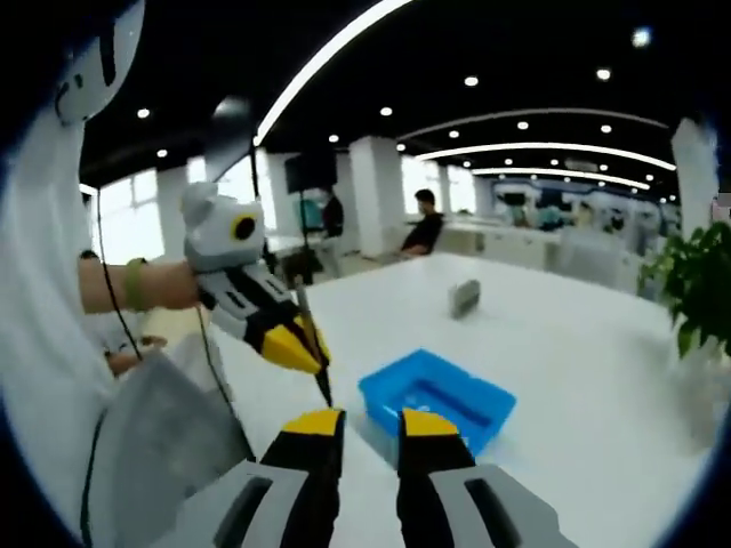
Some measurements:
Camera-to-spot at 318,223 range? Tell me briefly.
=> 1.91 metres from the camera.
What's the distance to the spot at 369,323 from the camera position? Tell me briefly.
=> Around 0.57 metres.
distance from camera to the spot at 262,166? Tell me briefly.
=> Roughly 3.68 metres from the viewpoint.
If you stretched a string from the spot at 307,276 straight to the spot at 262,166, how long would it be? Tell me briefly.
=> About 2.85 metres apart.
